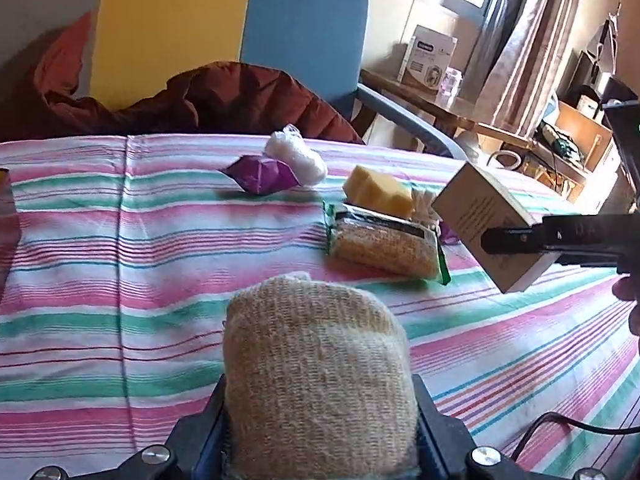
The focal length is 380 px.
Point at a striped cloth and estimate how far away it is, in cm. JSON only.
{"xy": [138, 244], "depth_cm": 25.1}
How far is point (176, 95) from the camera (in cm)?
55.2
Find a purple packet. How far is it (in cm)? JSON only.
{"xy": [260, 175], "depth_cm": 32.1}
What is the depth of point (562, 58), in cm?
134.6
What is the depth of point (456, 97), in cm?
145.8
